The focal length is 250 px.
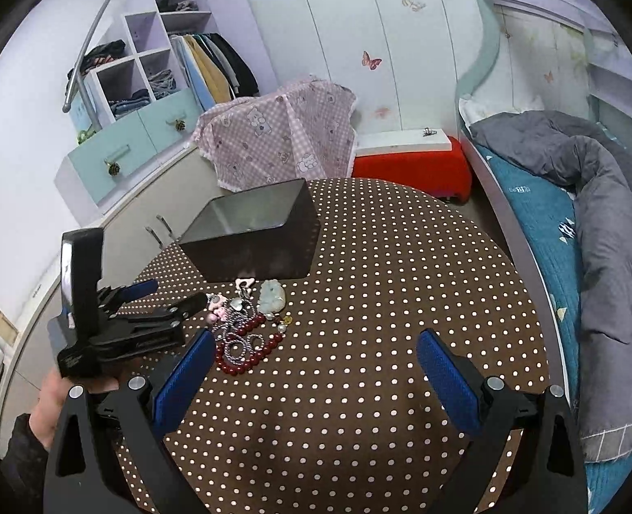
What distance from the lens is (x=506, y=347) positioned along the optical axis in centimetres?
14.5

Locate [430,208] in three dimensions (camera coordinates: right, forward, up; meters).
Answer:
(0.140, 0.285, 0.060)

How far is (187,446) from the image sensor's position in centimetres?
14.9

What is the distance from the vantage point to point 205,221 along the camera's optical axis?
278mm

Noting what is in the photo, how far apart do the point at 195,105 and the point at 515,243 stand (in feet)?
4.945

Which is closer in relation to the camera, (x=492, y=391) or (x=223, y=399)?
(x=492, y=391)

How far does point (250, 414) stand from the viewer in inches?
6.55

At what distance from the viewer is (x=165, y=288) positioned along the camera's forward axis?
1.059ft

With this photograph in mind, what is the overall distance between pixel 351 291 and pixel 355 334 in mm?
45

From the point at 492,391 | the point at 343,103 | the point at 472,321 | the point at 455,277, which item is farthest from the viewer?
the point at 343,103

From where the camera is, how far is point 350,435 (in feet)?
0.455

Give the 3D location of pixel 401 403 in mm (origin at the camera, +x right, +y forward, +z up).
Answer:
(59, 146, -101)

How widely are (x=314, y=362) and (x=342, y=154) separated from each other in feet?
4.082

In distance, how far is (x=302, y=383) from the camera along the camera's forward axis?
0.584ft

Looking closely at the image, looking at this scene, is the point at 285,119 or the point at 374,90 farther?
the point at 374,90

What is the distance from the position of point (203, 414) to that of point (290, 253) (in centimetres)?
17.1

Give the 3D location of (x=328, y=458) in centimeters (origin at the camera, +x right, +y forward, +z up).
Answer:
(0.9, 13.0, -13.4)

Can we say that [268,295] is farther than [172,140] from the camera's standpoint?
No

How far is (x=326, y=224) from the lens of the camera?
0.321 m

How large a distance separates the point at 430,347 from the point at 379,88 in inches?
64.05

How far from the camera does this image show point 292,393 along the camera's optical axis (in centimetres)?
17.3

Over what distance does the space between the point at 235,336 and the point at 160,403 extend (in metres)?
0.169

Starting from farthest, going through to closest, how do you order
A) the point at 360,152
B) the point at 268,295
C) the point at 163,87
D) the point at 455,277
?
1. the point at 360,152
2. the point at 163,87
3. the point at 268,295
4. the point at 455,277
